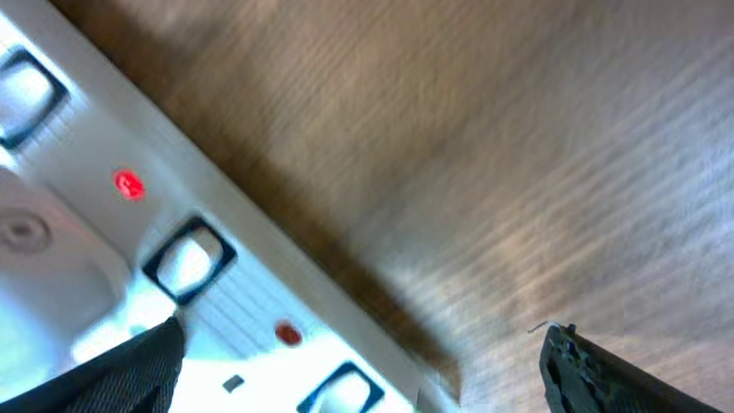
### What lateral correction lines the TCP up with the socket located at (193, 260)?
4.1 centimeters to the left

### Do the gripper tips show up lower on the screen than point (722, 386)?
no

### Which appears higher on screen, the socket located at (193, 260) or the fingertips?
the socket located at (193, 260)

